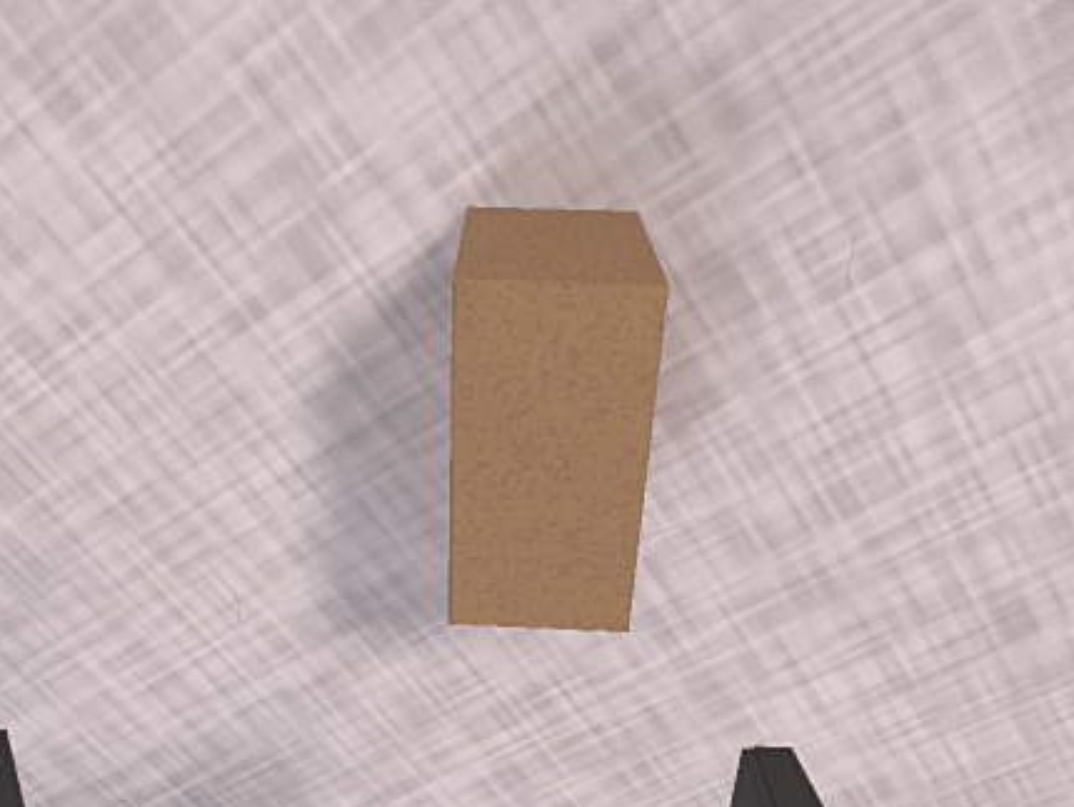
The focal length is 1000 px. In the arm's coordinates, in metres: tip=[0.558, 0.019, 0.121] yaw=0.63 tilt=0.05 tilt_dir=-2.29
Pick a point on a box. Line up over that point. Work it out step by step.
Box: at (550, 415)
Spot straight below the gripper: (447, 370)
Offset right in the image ≈ 0.025 m
Offset up in the image ≈ 0.016 m (as if seen from straight overhead; perspective puts the point's pixel below the landing spot)
Image right, in the arm's axes = (cos(yaw), sin(yaw)) = (cos(0.63), sin(0.63)) = (0.808, 0.589)
Image up, in the arm's axes = (-sin(yaw), cos(yaw)) = (-0.589, 0.808)
Move = offset right · image right + offset up · image up = 0.025 · (0.808, 0.589) + 0.016 · (-0.589, 0.808) = (0.011, 0.028) m
Target = tip + move = (0.558, 0.019) + (0.011, 0.028) = (0.569, 0.047) m
Length of the move = √(0.011² + 0.028²) = 0.030 m
Lined up before moving (within 0.02 m)? 0.030 ≥ 0.02, so no
